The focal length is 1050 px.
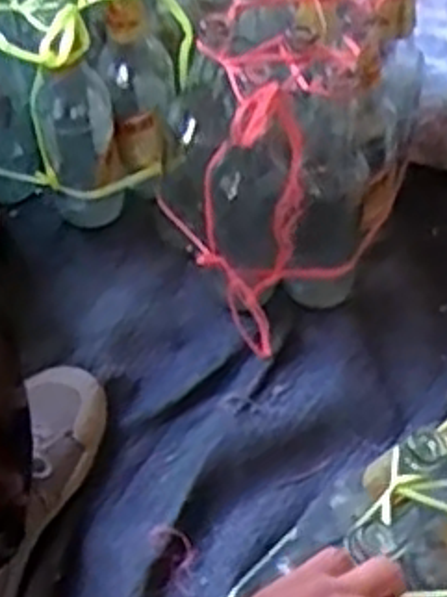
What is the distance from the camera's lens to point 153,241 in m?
1.04

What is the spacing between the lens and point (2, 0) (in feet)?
2.87

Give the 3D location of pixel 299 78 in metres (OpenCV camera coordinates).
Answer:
(0.060, -0.173, 0.843)

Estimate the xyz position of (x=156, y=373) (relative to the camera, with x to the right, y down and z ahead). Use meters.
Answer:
(-0.063, 0.070, 0.975)

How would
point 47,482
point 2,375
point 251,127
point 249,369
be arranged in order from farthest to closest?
point 249,369 → point 47,482 → point 251,127 → point 2,375

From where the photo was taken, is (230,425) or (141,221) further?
(141,221)

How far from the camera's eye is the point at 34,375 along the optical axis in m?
0.93

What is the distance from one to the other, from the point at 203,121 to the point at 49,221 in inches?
8.18

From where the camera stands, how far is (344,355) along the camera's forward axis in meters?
0.98

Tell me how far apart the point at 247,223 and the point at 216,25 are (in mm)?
171

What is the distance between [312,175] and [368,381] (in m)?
0.20

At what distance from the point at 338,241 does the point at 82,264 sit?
0.814 feet

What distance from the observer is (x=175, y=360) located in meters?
0.98

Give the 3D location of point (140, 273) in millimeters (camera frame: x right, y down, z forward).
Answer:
(-81, -24, 1016)

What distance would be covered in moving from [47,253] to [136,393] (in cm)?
17.5

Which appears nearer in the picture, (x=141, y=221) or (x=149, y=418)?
(x=149, y=418)

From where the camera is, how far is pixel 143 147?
1.02 metres

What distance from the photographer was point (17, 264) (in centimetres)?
102.0

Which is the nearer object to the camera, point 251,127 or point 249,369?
point 251,127

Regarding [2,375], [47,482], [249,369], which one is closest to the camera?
[2,375]

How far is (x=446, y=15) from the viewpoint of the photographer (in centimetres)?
101.3

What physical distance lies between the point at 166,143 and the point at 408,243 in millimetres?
262

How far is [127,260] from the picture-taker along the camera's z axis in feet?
3.40
